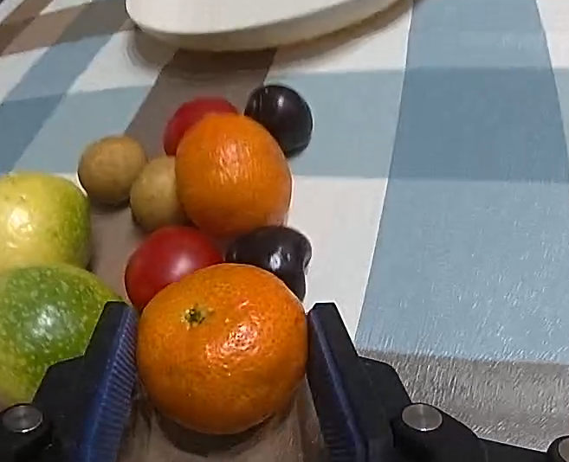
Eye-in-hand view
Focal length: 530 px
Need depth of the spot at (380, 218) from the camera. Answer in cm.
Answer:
17.6
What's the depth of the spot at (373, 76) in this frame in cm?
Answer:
22.3
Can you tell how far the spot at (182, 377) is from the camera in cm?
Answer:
10.7
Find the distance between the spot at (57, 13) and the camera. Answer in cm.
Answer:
39.5
